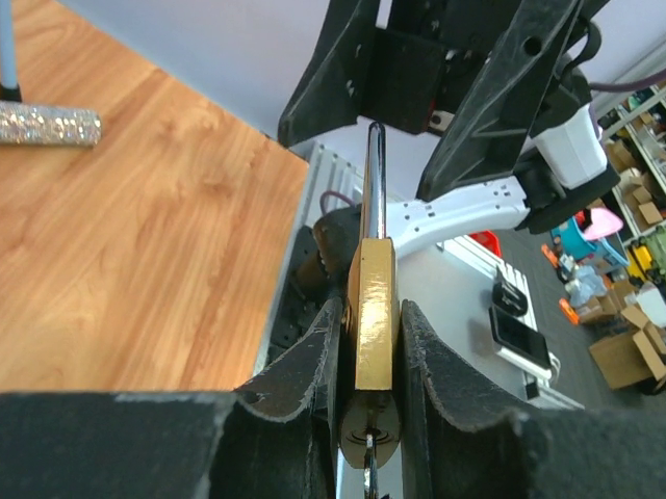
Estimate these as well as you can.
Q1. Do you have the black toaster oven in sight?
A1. No

Q2. Point to a padlock, then give the depth in centimetres.
A2. (376,282), 11.6 cm

